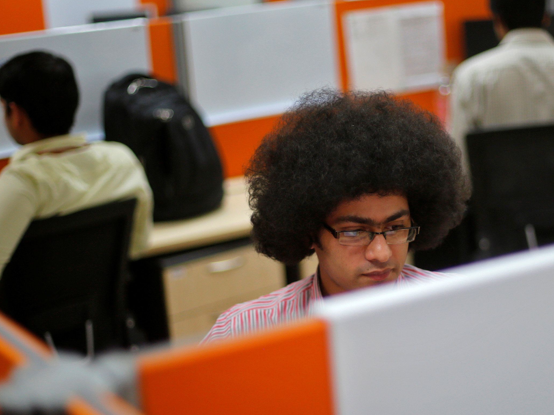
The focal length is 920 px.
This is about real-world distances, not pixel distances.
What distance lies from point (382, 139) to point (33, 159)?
1145mm

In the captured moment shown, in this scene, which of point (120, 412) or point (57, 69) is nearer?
point (120, 412)

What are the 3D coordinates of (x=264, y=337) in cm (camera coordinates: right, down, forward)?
(-1, 10, 72)

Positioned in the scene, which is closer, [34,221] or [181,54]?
[34,221]

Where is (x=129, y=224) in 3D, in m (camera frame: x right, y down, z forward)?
(-0.36, 0.04, 2.32)

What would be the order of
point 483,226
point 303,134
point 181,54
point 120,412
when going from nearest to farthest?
point 120,412 → point 303,134 → point 483,226 → point 181,54

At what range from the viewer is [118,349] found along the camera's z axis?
8.23ft

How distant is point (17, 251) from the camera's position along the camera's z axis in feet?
7.21

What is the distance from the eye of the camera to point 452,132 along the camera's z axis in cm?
294

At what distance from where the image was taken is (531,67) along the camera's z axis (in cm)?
282

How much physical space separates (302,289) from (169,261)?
1.35 m

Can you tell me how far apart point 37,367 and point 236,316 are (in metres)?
0.62

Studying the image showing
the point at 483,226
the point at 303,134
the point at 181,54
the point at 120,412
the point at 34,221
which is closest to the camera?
the point at 120,412

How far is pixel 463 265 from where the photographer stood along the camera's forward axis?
2944mm

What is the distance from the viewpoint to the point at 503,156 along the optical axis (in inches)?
99.6

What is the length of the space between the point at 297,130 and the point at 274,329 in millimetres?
779

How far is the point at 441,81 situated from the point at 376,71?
0.32 meters

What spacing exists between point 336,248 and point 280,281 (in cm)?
150

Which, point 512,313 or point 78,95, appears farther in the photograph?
point 78,95

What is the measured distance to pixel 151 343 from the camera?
2864 millimetres

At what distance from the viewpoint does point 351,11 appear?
3.45 metres

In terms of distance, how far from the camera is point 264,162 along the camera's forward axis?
1.51 meters

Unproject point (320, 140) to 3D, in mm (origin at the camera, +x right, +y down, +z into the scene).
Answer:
(69, -105, 1440)
